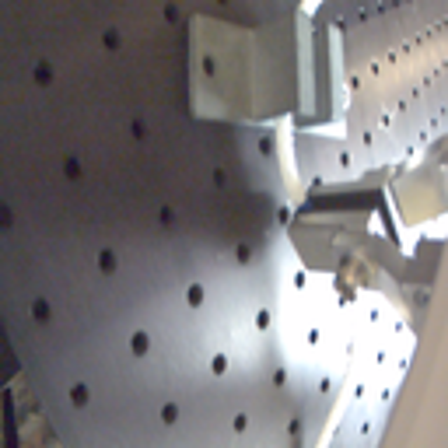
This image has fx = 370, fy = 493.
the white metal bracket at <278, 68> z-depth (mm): 128
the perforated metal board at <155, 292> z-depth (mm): 123
